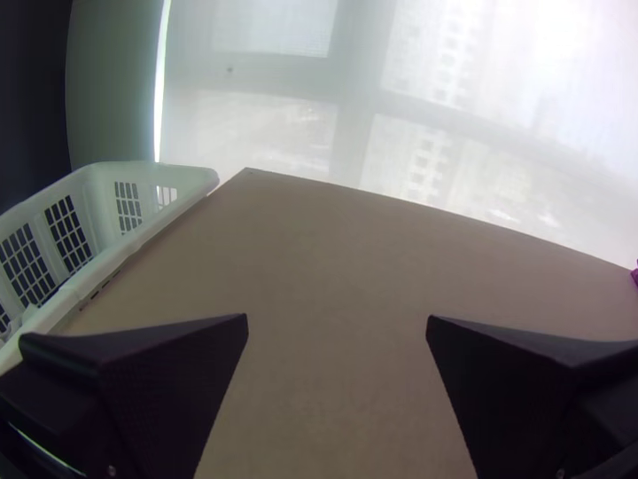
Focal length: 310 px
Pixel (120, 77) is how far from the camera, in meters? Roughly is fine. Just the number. 0.74
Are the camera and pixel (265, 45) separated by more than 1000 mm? No
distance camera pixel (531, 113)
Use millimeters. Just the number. 572
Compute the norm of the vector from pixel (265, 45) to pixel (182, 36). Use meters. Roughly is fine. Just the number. 0.26
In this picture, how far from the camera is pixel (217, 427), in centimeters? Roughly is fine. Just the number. 17
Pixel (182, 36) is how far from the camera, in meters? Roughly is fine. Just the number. 0.64
